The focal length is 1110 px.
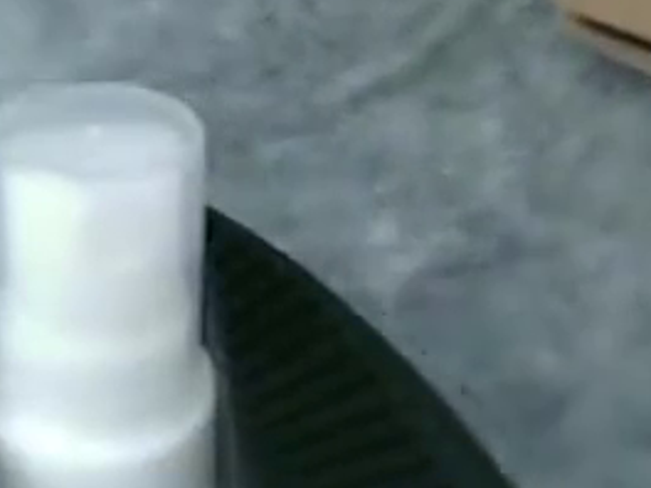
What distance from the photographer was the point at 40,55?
12.5cm

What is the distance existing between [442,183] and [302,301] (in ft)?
0.102

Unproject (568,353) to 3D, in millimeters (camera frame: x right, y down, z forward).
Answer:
(30, 13, 150)

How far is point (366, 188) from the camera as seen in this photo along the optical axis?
13.8 centimetres

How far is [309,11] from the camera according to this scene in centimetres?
12.8

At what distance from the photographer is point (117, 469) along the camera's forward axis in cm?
10.2

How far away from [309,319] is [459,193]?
0.113 feet

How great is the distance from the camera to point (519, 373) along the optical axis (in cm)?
15.0

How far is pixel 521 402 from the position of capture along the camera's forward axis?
0.500 ft

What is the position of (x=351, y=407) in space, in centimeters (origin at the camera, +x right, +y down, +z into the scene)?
(0.2, 1.5, 10.4)

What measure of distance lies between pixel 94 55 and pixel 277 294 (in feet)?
0.116

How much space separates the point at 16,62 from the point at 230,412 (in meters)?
0.050

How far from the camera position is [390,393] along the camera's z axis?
4.16 inches

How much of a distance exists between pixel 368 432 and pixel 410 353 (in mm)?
47

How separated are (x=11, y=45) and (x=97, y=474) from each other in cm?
5.1

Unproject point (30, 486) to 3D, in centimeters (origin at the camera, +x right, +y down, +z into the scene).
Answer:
(-2.7, 2.2, 10.2)

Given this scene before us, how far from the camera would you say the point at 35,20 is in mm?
123

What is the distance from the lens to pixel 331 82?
132 mm
